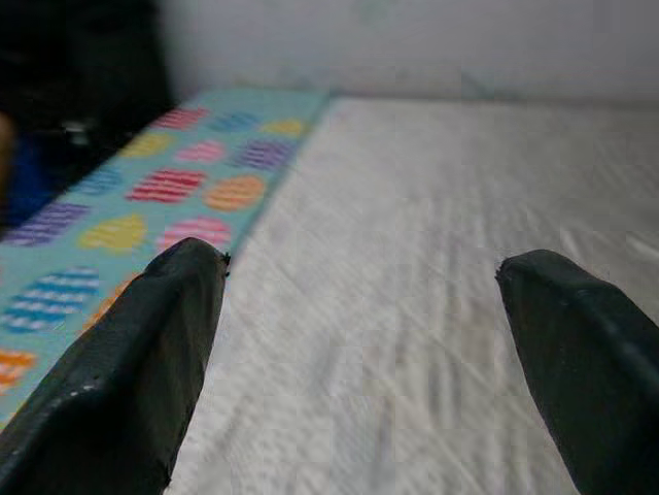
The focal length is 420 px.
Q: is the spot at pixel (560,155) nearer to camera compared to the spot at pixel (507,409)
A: No
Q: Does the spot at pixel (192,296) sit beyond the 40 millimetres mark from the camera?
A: Yes
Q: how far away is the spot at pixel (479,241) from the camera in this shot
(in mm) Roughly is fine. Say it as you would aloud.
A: Seven hundred eleven millimetres
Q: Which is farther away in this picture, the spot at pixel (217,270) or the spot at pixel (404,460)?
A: The spot at pixel (404,460)
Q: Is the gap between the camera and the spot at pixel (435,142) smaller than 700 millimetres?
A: No
